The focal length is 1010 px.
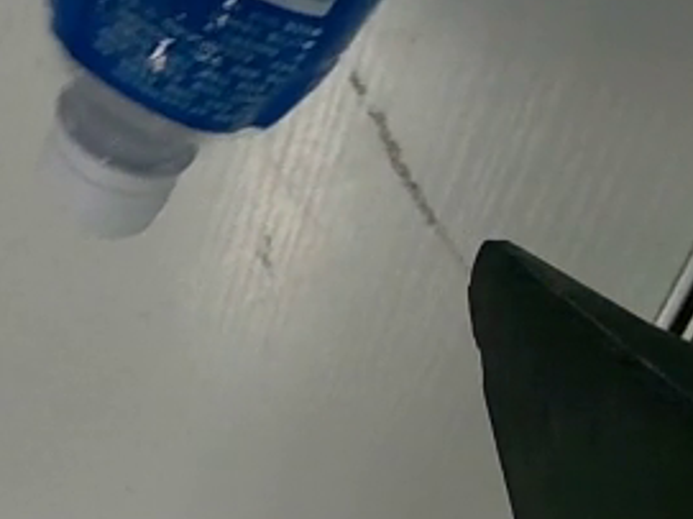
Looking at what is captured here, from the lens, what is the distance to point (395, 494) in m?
0.288

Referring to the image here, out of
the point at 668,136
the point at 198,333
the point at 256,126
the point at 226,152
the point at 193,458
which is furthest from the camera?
the point at 193,458

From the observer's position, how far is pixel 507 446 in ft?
0.455

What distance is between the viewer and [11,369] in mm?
295

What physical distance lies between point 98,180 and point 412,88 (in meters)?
0.075

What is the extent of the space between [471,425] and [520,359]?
5.66 inches

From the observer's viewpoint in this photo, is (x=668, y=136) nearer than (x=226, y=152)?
Yes

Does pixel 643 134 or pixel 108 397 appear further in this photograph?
pixel 108 397

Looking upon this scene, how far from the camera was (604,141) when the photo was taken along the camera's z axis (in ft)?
0.752

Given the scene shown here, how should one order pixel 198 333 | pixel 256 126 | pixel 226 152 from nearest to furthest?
pixel 256 126 → pixel 226 152 → pixel 198 333

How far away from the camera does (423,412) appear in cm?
27.3

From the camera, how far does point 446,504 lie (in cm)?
28.7

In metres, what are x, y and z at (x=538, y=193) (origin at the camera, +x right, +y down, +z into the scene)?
(0.044, -0.016, 0.238)

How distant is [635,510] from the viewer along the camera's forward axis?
99 millimetres

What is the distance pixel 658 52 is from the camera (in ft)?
0.714

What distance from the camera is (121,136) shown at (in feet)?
0.669

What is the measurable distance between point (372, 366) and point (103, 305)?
0.075m

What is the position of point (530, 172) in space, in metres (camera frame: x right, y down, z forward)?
(0.042, -0.020, 0.236)

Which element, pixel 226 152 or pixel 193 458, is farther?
pixel 193 458

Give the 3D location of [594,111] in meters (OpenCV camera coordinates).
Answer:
(0.054, -0.033, 0.226)

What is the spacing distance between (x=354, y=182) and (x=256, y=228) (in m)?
0.029

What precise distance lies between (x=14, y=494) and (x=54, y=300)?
0.078 metres

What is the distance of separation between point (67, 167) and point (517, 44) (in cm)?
10.1
